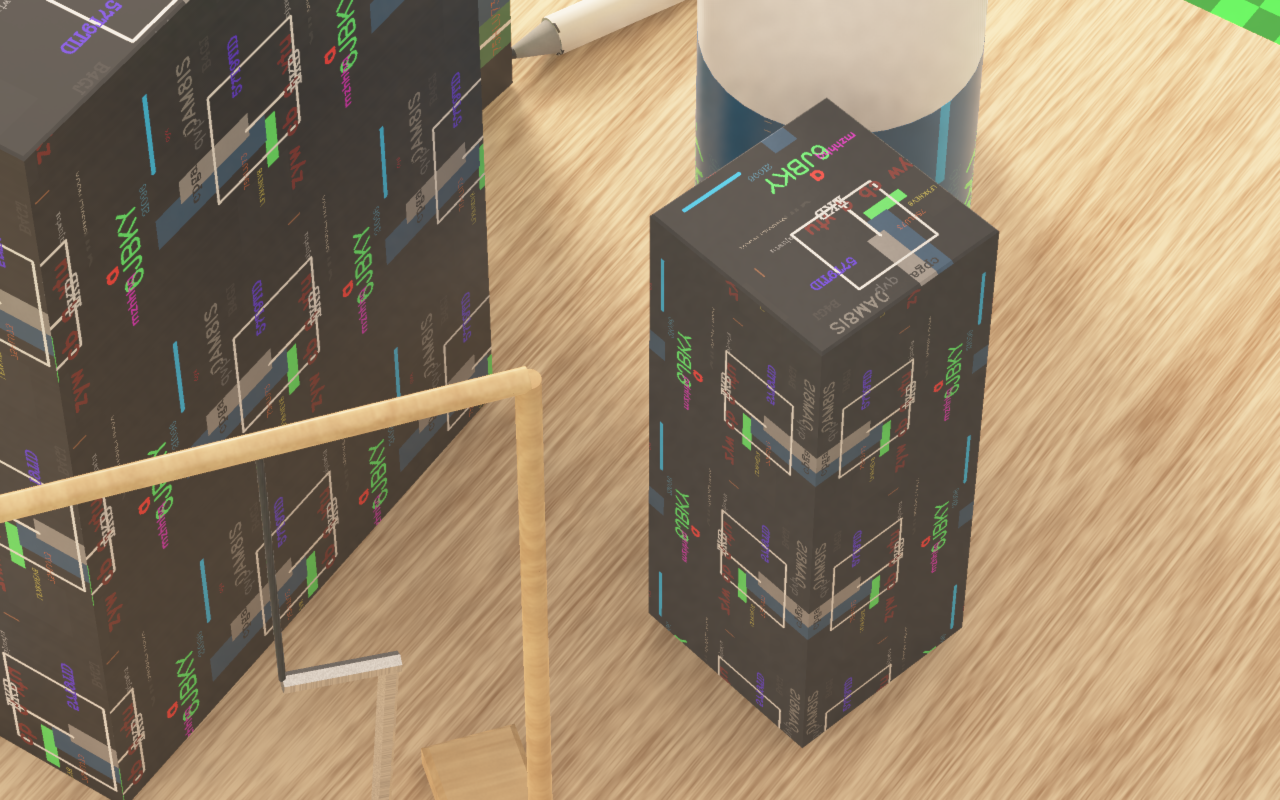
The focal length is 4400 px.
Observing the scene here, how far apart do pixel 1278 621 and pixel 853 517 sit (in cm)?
17.7

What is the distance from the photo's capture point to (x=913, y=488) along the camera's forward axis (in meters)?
1.31

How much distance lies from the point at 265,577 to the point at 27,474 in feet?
0.46

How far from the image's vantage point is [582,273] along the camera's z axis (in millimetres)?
1489

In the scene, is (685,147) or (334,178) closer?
(334,178)

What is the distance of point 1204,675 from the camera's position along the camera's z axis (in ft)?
4.53

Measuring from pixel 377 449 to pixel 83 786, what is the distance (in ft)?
0.46

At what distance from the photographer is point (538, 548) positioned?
1.15 m

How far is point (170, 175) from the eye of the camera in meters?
1.20

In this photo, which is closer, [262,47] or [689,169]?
[262,47]

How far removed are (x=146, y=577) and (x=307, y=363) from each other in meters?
0.08

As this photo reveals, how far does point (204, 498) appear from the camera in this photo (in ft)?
4.27

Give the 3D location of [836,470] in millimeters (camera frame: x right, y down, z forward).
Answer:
(57, 20, 1266)

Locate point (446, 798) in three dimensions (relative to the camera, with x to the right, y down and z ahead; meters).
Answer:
(-0.059, 0.121, 1.337)

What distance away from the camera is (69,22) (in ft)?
3.79

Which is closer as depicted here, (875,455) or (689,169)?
(875,455)

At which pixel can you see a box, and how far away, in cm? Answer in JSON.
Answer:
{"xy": [815, 416], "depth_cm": 124.0}

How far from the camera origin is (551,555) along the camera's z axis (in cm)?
141.2
